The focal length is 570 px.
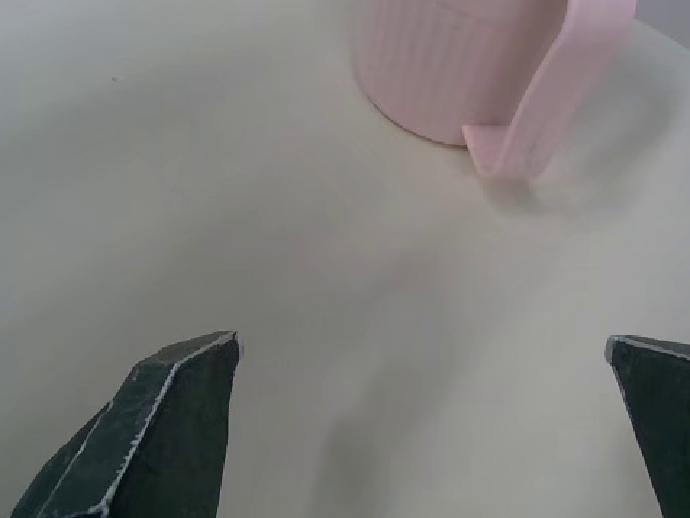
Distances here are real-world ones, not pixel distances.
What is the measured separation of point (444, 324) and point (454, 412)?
0.093 feet

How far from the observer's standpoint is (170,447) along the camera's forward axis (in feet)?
0.23

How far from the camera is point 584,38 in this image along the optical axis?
146 mm

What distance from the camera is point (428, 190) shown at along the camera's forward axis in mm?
202

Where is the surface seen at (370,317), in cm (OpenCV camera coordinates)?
(0.8, 1.7, 16.9)

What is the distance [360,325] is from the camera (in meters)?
0.17

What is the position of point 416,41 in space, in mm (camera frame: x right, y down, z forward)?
(22, -67, 178)

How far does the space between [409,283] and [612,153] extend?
0.11 m

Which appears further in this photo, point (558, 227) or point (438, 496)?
point (558, 227)

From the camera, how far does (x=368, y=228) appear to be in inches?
7.45

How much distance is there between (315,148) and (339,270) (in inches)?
2.04

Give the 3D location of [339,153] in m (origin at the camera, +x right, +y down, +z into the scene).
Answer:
(-0.001, -0.038, 0.207)

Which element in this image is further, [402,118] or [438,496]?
[402,118]

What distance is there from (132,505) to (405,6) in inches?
6.14

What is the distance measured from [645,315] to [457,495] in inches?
3.61

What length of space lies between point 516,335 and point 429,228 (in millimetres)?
47

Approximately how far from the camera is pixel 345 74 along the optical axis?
8.96 inches

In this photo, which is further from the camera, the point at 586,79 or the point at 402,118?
the point at 402,118

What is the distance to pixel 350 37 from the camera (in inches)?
9.41

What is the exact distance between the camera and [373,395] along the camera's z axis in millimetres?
154

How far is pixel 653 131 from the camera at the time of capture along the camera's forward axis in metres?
0.23
